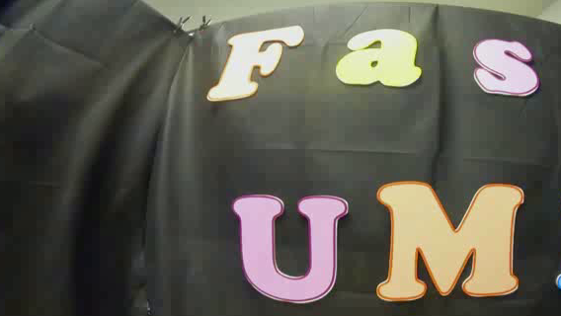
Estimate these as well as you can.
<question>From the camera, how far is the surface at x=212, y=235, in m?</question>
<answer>0.849 meters</answer>
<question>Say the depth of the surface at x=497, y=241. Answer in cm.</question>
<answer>56.2 centimeters</answer>
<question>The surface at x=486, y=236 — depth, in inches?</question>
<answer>22.6 inches</answer>
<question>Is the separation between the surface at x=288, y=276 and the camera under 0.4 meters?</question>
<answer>no</answer>
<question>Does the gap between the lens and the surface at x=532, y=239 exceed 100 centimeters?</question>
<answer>no</answer>
